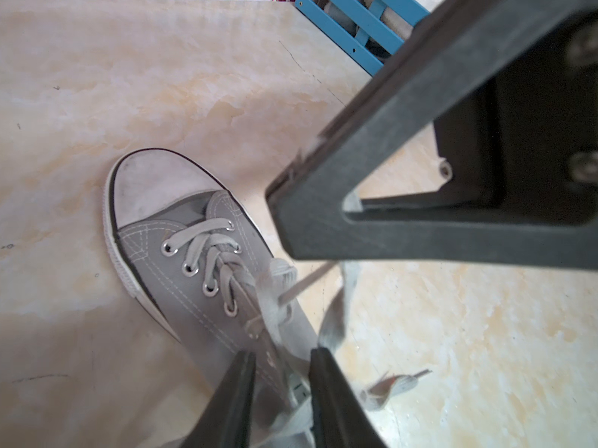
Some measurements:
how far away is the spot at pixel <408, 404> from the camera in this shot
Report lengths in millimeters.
195 mm
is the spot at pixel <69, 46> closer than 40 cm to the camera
yes
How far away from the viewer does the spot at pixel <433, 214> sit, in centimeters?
6 cm
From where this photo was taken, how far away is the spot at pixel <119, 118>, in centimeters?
21 cm
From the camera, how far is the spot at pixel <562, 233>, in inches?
2 in
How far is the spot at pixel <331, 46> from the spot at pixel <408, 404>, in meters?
0.46 m
